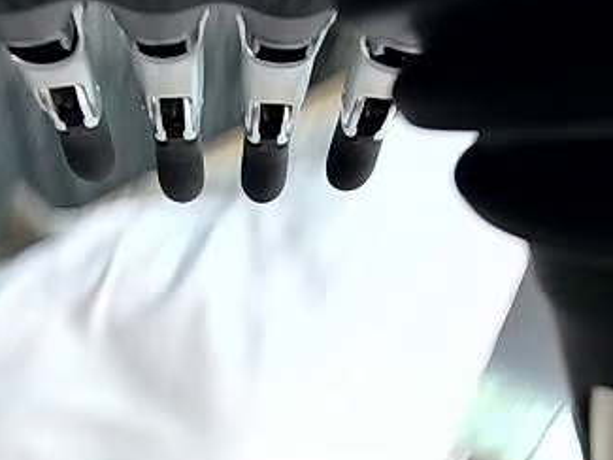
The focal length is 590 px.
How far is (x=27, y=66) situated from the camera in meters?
0.116

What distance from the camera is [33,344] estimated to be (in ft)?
1.014

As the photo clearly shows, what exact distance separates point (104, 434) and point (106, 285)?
0.087 m

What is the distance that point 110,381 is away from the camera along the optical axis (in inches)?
12.60

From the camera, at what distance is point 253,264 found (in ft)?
1.254

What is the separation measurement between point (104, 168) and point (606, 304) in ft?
0.407

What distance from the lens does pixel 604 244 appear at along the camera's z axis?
66 millimetres

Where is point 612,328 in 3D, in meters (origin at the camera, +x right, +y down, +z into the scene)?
(0.035, 0.012, 0.073)

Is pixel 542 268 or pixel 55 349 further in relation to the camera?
pixel 55 349

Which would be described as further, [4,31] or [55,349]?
[55,349]

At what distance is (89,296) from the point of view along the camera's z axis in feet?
1.086

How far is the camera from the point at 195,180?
0.170 m

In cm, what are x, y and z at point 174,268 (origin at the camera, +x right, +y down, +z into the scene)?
(-8.1, 2.4, 35.5)

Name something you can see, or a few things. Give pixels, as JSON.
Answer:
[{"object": "white cover", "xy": [148, 430]}]

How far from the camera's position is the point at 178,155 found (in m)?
0.160

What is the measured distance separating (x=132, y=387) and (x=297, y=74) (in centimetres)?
24.5

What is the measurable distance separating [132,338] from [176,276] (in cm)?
4.7
